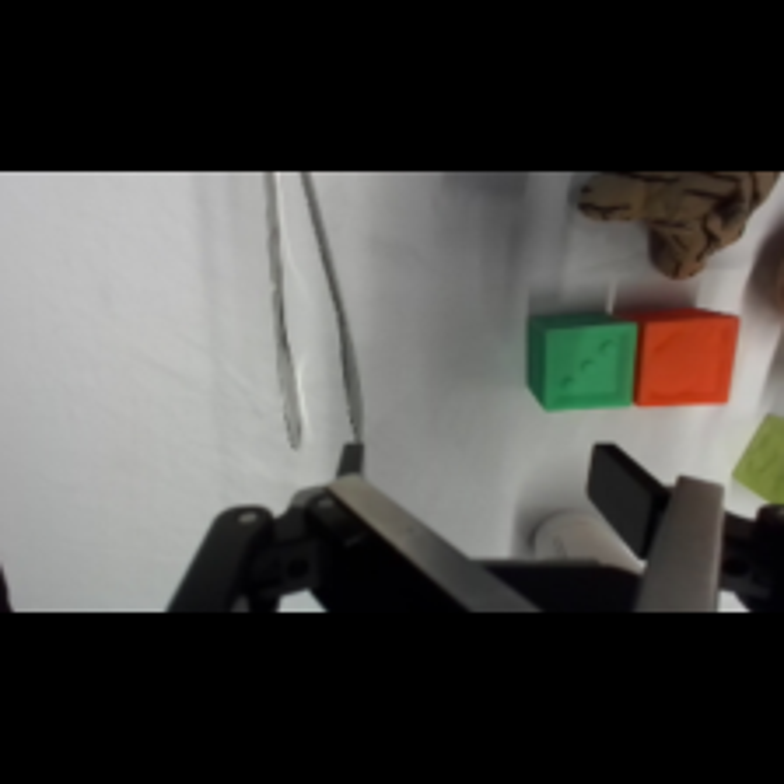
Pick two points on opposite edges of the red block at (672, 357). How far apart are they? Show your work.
Actual span ~ 5.6 cm
Edge pixels: (638, 357), (733, 357)
Apparent span = 733 - 638 = 95 px
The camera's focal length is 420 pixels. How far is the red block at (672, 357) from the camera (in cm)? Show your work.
Distance = focal length * actual span / apparent span = 420 * 5.6 / 95 = 24.8 cm
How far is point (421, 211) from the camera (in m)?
0.30
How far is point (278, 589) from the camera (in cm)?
10.2
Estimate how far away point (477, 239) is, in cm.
29.9
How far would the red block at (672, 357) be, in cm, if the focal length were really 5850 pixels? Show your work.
Distance = focal length * actual span / apparent span = 5850 * 5.6 / 95 = 344.8 cm
